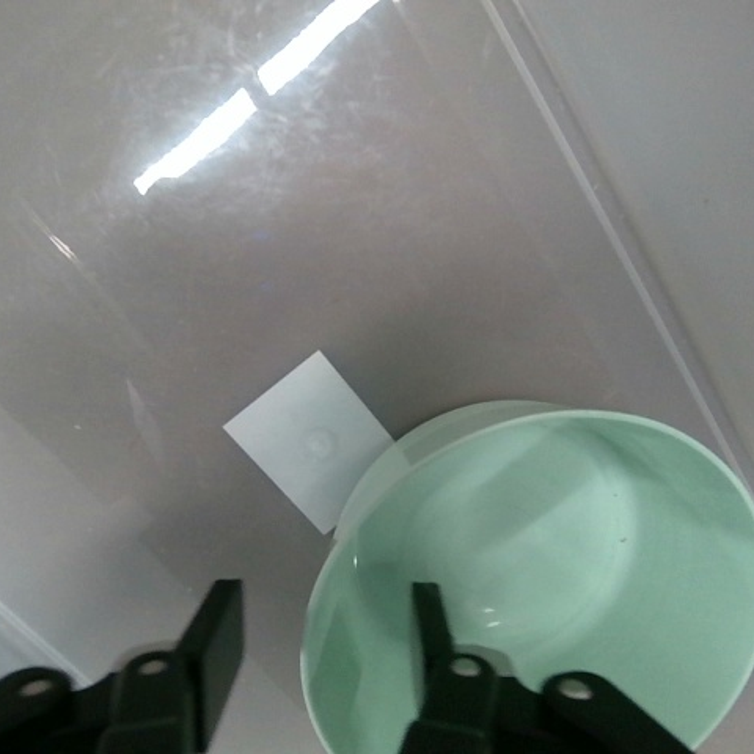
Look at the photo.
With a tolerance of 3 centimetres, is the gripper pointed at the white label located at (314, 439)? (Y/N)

N

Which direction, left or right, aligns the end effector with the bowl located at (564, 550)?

It's right for the bowl located at (564, 550).

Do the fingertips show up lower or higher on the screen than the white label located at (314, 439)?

In the picture, the fingertips appear lower than the white label located at (314, 439).

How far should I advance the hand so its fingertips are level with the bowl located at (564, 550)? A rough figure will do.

That'd be 0.03 metres.

